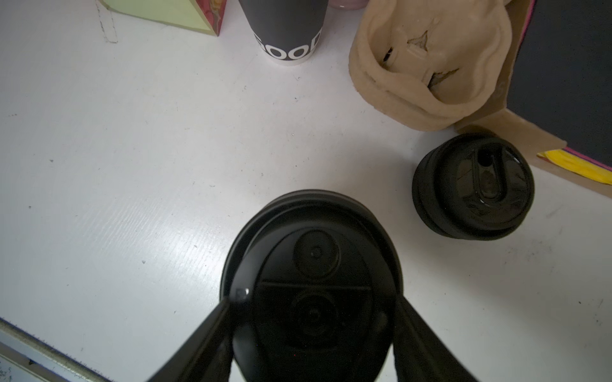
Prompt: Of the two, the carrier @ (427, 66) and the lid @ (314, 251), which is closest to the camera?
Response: the lid

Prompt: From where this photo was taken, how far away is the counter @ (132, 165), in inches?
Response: around 8.0 inches

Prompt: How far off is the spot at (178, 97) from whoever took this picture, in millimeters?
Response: around 209 millimeters

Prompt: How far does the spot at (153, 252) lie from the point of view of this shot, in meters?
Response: around 0.200 meters

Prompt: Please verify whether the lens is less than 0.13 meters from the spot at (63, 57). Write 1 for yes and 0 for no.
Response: 0

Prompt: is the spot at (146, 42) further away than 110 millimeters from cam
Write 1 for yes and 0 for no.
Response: 1

